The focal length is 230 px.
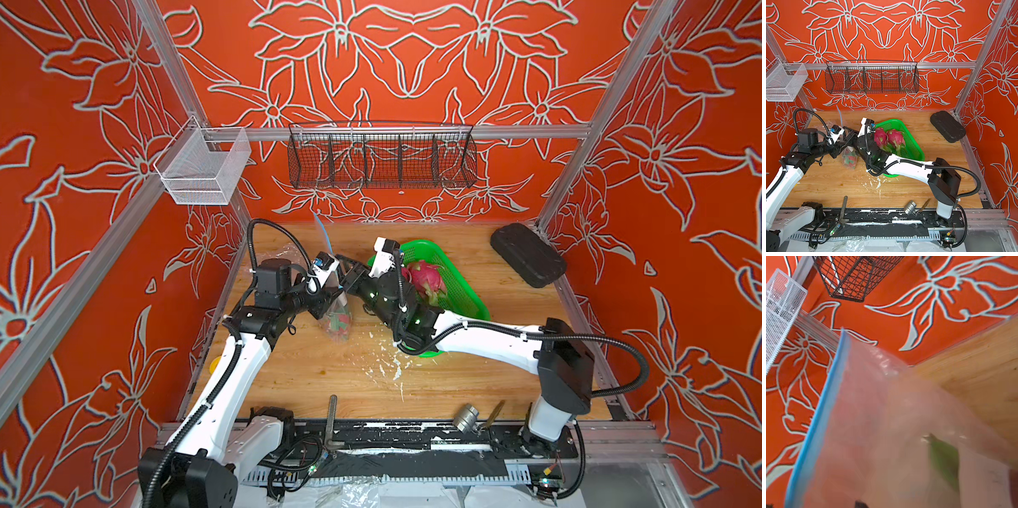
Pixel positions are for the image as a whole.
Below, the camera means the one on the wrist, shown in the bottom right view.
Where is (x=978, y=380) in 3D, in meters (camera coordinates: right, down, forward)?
(0.155, -0.002, 0.529)

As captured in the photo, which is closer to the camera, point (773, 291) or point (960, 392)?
point (773, 291)

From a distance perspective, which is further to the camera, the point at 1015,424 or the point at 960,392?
the point at 960,392

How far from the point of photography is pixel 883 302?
0.60m

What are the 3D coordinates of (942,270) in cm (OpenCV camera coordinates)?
(9.1, -20.9, 52.4)

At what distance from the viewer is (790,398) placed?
0.57 metres

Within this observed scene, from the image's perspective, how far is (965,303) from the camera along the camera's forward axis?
1.888 feet

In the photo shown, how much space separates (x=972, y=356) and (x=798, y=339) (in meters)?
0.44

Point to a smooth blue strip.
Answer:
(811, 433)

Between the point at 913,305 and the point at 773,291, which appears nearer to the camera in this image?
the point at 773,291

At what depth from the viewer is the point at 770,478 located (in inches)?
18.77

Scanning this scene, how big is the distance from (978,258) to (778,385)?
495 millimetres

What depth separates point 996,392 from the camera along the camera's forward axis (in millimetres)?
488

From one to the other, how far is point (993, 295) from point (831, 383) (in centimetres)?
52.1

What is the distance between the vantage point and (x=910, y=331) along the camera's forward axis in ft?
2.15

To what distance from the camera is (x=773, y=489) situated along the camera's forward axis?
0.47m

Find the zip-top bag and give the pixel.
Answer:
(884, 440)

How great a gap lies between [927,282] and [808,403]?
1.282ft

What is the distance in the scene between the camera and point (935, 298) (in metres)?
0.58
